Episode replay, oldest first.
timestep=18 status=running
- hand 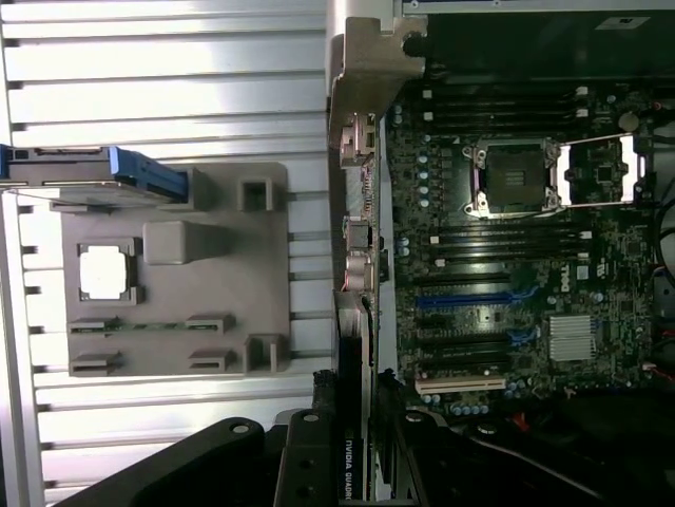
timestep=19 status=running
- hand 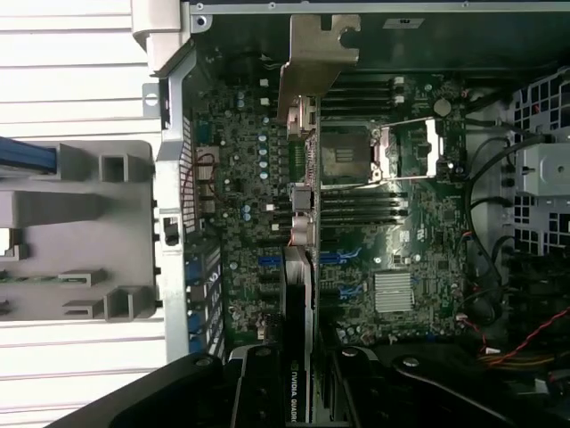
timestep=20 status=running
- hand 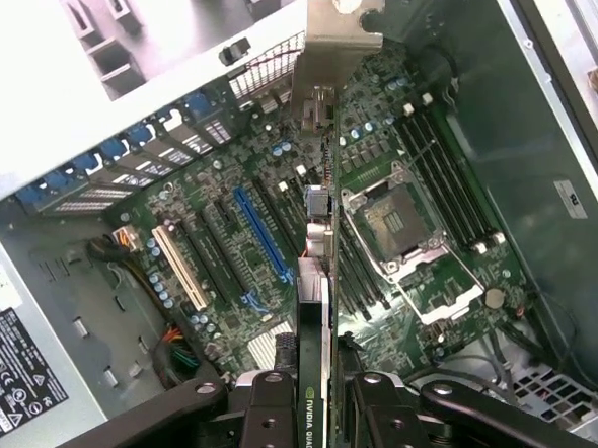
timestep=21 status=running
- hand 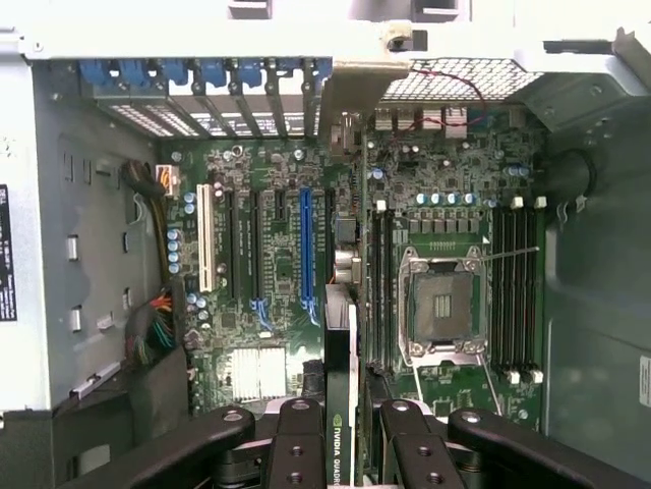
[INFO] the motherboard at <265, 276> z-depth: 33.7 cm
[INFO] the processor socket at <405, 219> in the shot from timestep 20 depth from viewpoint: 38.3 cm
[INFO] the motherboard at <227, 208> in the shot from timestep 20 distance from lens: 37.8 cm
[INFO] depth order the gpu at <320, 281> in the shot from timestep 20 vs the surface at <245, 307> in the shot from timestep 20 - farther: the surface at <245, 307> in the shot from timestep 20
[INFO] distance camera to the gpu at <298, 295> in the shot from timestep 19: 14.0 cm
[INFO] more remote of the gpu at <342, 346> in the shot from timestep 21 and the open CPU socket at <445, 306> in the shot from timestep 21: the open CPU socket
